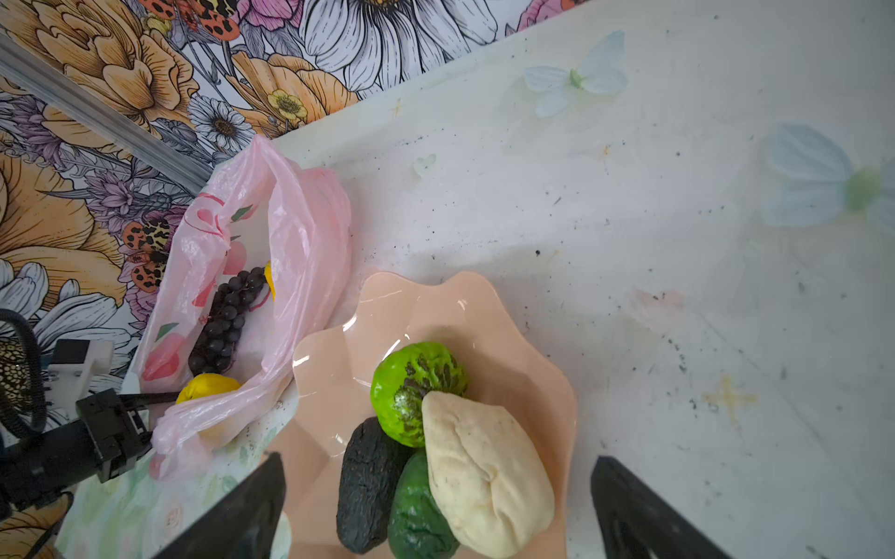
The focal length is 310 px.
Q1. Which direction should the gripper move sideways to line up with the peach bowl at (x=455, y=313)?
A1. right

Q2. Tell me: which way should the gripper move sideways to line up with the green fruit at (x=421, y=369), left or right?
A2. left

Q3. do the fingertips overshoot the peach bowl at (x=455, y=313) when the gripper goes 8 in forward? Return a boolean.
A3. true

